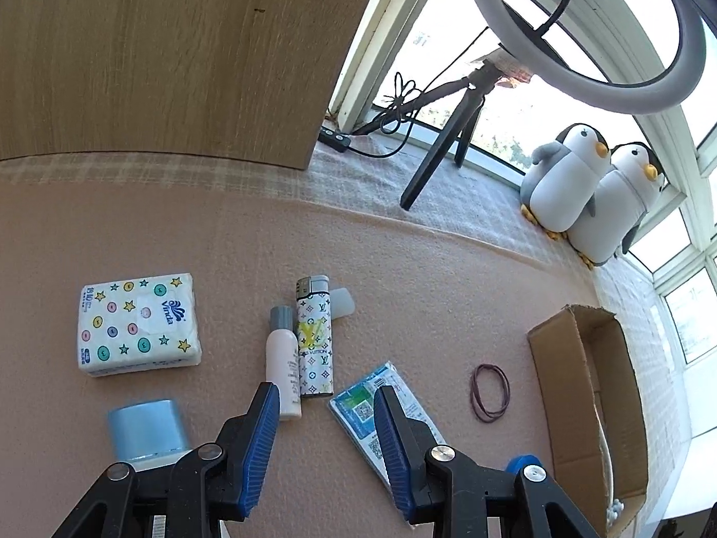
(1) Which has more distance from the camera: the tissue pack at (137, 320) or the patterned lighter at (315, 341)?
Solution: patterned lighter
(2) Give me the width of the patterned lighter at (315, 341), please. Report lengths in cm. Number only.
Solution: 2.2
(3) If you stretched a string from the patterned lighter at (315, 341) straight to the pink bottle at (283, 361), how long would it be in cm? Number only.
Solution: 2.7
